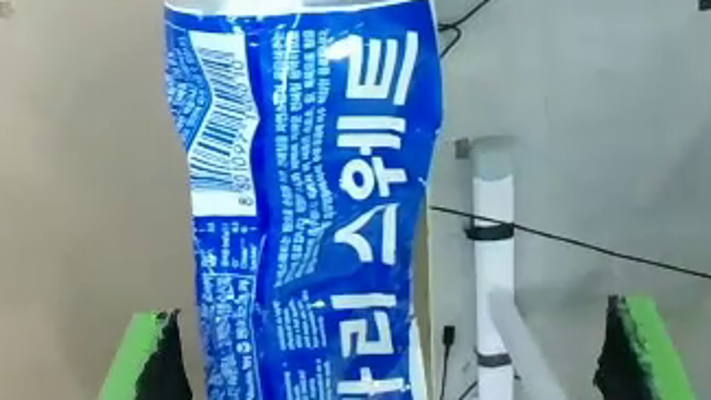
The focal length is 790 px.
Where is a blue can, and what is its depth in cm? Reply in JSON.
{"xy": [302, 302], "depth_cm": 14.7}
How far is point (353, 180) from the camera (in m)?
0.142
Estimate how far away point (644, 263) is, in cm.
123.2
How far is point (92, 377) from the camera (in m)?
0.192
